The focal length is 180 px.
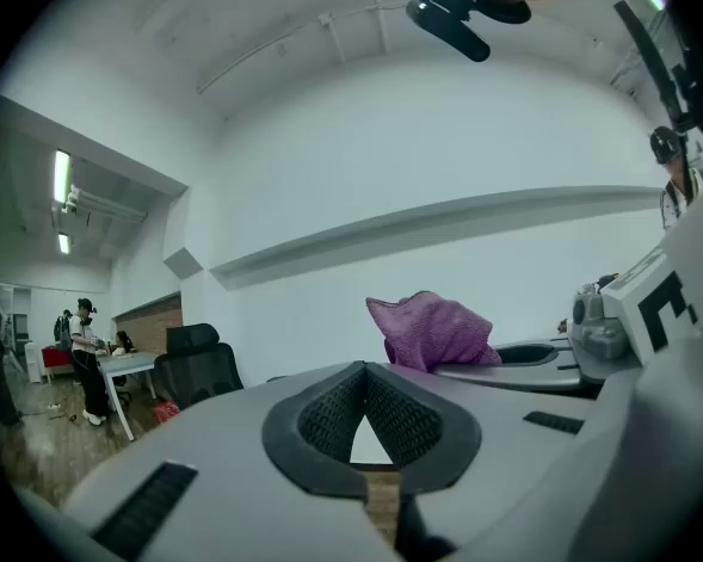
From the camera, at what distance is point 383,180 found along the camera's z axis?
2.940ft

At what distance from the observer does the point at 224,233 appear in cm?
116.8

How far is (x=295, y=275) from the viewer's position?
44.58 inches

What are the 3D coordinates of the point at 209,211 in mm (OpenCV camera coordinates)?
(-1110, -526, 1138)

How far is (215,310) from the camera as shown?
1161 mm

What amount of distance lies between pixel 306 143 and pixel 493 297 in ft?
5.08

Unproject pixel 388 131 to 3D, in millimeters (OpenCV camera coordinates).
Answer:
(224, -946, 911)

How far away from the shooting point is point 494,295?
80.8 centimetres

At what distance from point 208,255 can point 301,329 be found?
0.87m

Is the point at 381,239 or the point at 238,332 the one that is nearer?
the point at 381,239

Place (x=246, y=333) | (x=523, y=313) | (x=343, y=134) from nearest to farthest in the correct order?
1. (x=523, y=313)
2. (x=343, y=134)
3. (x=246, y=333)

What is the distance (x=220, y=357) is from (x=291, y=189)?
121.5 centimetres

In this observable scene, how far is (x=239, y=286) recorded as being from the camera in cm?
127.6

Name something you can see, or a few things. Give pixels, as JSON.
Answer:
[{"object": "black chair", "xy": [196, 365]}, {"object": "purple cloth", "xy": [432, 329]}, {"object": "white desk", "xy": [129, 360]}]

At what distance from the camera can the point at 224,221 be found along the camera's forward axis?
3.882 feet

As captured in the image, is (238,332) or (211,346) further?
(238,332)

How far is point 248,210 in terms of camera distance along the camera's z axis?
112.0 cm

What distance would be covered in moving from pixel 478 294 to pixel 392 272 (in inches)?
19.34
